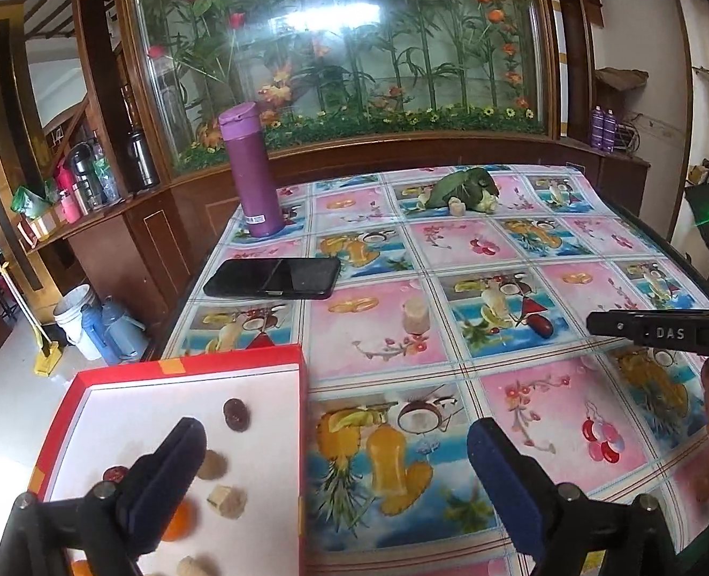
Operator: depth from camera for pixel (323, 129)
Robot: 129.2 cm
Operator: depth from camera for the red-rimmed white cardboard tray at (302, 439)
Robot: 19.9 cm
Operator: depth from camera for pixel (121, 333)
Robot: 129.6 cm
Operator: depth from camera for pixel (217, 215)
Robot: 138.1 cm
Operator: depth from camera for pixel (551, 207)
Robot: 54.0 cm
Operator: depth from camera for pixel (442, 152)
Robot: 126.8 cm
